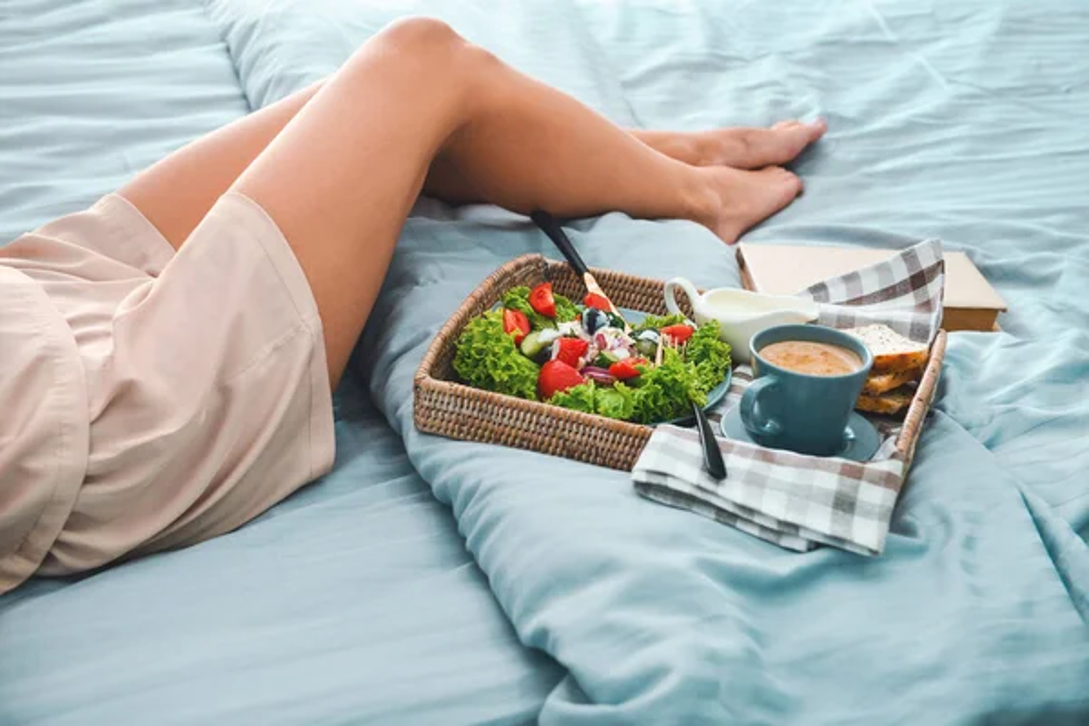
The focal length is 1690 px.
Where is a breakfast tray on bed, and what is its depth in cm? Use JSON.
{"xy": [556, 421], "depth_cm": 129.1}
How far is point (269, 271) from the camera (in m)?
1.34
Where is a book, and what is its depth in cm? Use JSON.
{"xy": [843, 260], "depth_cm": 164.3}
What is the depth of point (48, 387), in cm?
125.5
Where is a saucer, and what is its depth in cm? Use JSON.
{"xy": [850, 449], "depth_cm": 126.3}
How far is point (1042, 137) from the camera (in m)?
1.96
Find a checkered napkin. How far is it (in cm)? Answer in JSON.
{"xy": [810, 480], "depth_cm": 121.0}
